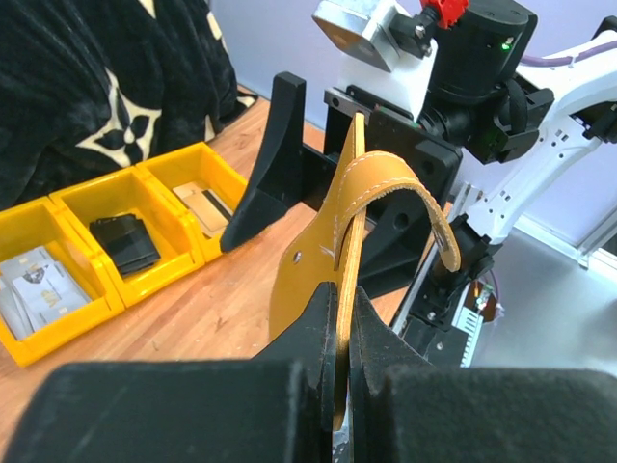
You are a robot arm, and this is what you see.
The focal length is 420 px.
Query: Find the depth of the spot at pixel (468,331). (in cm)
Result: approx. 65.9cm
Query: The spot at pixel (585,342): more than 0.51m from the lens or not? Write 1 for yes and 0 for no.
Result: 1
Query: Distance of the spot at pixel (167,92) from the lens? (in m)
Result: approx. 0.685m
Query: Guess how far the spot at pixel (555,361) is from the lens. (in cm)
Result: approx. 65.2cm
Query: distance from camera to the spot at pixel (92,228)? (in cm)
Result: approx. 63.2cm
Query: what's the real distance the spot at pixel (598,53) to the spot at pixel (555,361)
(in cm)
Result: approx. 49.0cm
